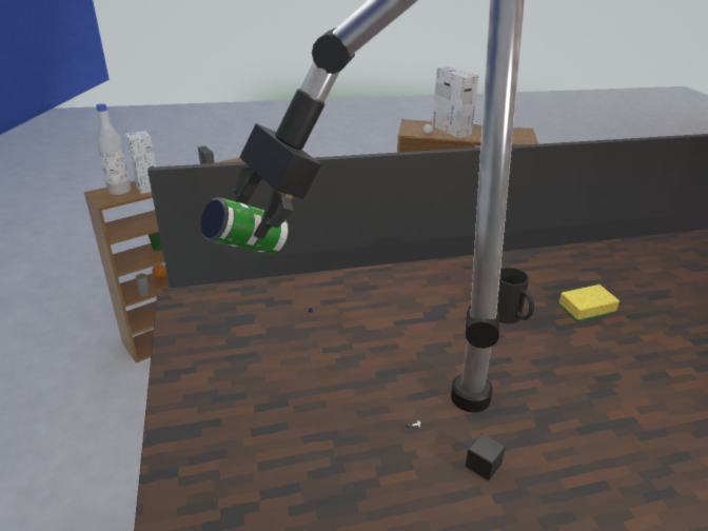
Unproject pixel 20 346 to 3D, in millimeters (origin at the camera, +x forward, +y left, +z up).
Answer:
(2422, 1336, -324)

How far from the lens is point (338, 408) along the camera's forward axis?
0.98 m

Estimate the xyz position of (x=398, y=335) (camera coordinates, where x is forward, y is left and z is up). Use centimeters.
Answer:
(114.9, -9.0, -13.9)

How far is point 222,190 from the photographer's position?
1477mm

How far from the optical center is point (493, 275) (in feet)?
2.77

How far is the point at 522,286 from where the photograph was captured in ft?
3.73

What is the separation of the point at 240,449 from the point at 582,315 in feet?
2.38

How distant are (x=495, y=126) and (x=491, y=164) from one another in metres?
0.05

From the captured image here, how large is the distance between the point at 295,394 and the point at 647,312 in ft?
2.54

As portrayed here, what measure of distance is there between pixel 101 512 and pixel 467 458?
4.484ft

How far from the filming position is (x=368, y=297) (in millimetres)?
1259

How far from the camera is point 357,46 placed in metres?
0.80

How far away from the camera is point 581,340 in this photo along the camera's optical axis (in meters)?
1.14

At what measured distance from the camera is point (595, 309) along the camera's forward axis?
1186 millimetres

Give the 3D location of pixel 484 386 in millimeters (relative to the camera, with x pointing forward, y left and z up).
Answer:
(967, -220, -203)

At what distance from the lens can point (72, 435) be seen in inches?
79.82
